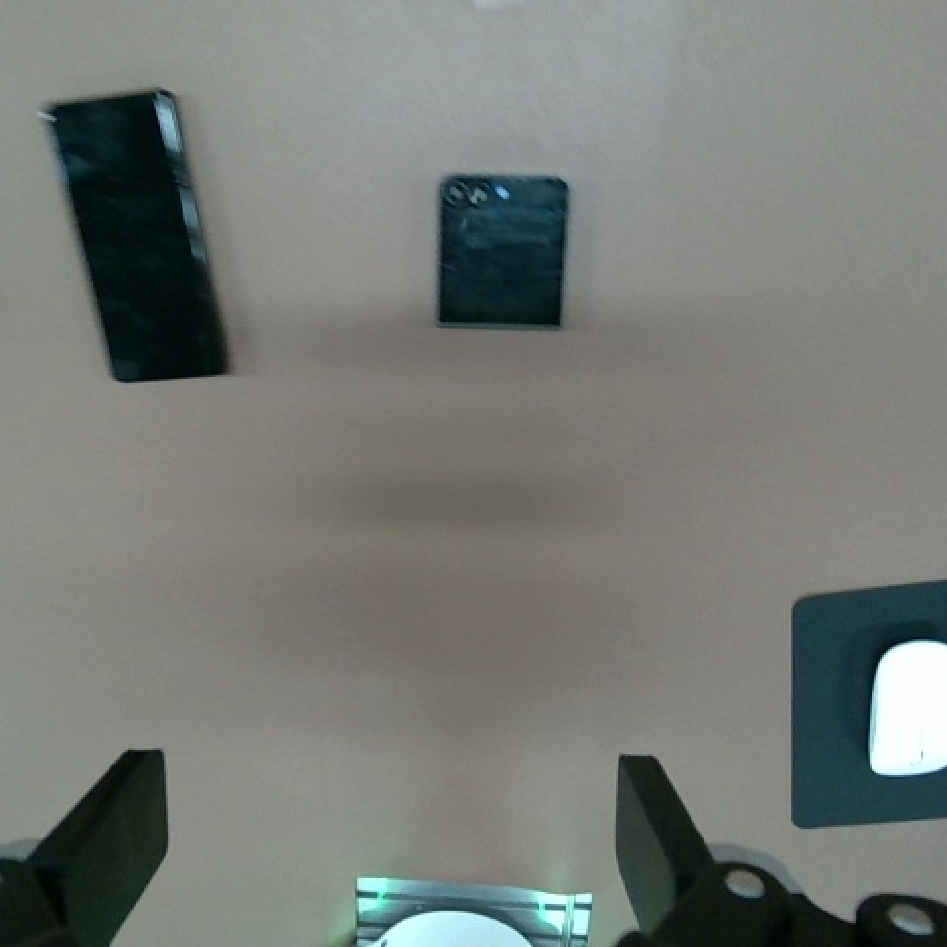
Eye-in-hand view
To tap the long slim black phone near (123,156) on the edge farthest from the gripper, which edge should the gripper aim for, left or right as seen by the camera?
a) right
b) left
b)
Shove the black flip phone near (504,221) away from the long slim black phone near (123,156): does it go right or left in this picture?
a) left
b) right
b)
